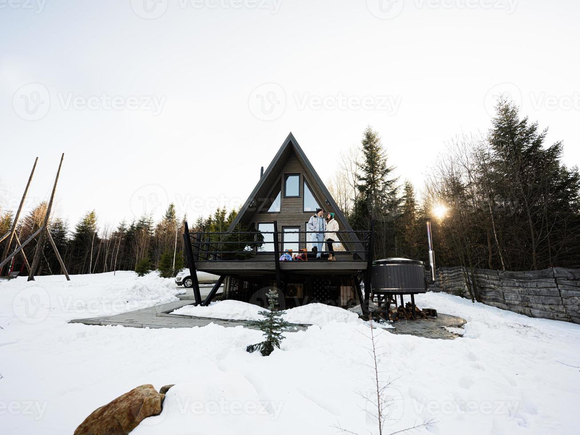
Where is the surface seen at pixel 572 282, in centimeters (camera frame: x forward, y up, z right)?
(768, -199, 860)

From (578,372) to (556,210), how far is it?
42.2ft

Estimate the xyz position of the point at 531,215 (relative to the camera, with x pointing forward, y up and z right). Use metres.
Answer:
(12.23, 0.12, 11.68)

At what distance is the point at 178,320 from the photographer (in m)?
7.60

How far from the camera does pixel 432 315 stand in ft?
29.6

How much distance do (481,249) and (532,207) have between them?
10.6 feet

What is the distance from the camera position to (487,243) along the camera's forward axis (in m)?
14.5

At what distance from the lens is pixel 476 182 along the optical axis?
45.6 ft

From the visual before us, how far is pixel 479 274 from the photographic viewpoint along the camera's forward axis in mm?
12709

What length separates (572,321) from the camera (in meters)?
7.64

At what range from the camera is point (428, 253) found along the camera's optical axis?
73.8 ft

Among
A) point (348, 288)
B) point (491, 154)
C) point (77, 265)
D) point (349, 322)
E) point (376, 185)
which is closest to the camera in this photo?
point (349, 322)

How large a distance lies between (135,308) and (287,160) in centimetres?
930

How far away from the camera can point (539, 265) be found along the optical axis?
12336mm

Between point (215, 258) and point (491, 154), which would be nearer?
point (215, 258)

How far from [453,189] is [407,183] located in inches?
651

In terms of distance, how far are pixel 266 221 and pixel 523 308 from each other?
35.8 feet

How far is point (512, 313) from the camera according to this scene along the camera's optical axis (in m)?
9.91

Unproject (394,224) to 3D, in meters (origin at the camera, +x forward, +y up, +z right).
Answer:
(24.49, -0.66, 9.93)

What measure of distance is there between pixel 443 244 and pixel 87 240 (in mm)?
51504

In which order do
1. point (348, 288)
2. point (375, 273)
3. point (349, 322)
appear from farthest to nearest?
point (348, 288)
point (375, 273)
point (349, 322)

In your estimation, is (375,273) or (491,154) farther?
(491,154)
